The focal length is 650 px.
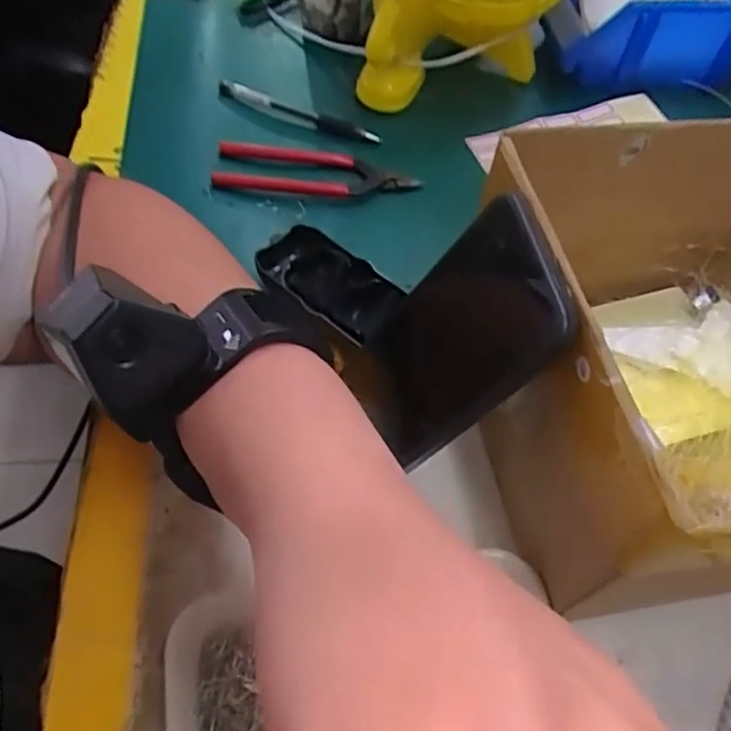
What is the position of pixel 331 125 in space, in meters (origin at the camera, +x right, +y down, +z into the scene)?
(-0.027, -0.187, 0.508)

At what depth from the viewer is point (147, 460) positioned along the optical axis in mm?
350

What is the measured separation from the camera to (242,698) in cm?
28.7

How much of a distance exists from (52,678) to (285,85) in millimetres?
431

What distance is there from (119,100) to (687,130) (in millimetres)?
414

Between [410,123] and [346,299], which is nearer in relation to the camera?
[346,299]

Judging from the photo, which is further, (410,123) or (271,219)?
(410,123)

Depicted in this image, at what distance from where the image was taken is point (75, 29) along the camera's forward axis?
29.74 inches

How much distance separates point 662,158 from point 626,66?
349 millimetres

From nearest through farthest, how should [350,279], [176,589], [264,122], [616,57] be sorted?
1. [176,589]
2. [350,279]
3. [264,122]
4. [616,57]

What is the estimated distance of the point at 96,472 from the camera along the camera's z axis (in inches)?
13.64

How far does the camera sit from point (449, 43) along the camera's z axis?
56.4 cm

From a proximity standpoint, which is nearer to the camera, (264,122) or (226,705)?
(226,705)

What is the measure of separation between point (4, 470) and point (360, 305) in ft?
3.775

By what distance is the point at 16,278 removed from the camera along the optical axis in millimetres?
296

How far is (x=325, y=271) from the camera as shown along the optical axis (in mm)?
409

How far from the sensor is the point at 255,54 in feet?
1.818

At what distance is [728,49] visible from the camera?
1.999 ft

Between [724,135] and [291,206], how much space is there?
27.5 cm

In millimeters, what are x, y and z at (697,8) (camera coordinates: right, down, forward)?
(284, -305, 558)

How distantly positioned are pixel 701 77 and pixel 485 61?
0.799ft

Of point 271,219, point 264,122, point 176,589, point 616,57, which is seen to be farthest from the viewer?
point 616,57

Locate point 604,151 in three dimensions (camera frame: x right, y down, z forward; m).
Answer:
(0.114, -0.102, 0.310)
